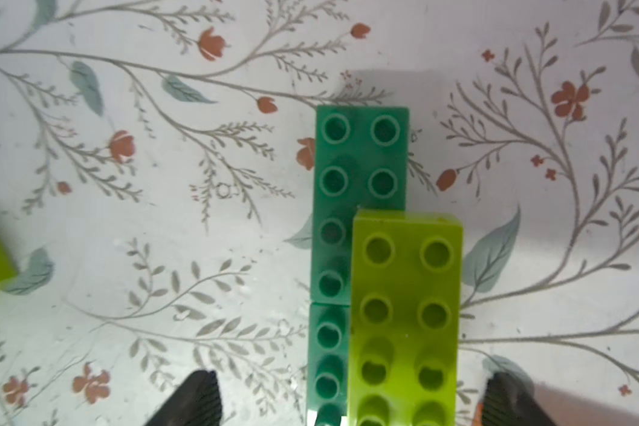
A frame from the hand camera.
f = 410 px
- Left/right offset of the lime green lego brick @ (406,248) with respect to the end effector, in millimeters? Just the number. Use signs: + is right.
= 15
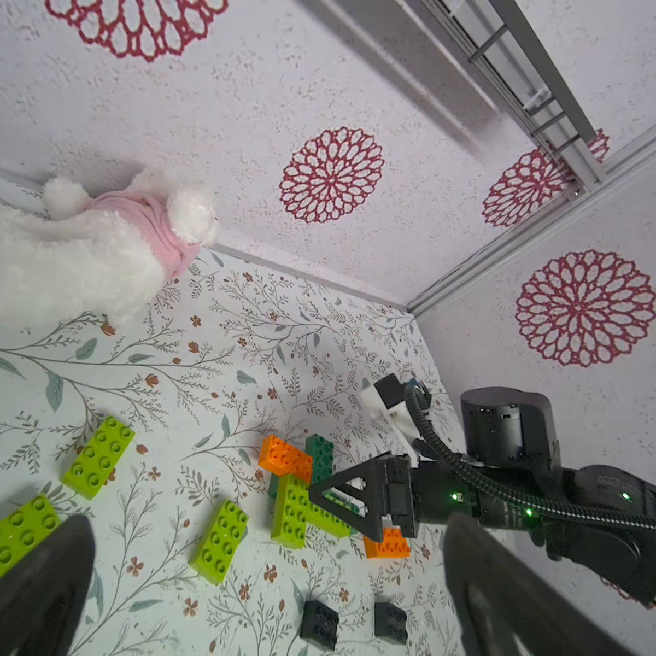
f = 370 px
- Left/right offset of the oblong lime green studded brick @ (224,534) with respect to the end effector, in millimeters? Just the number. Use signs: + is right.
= -49
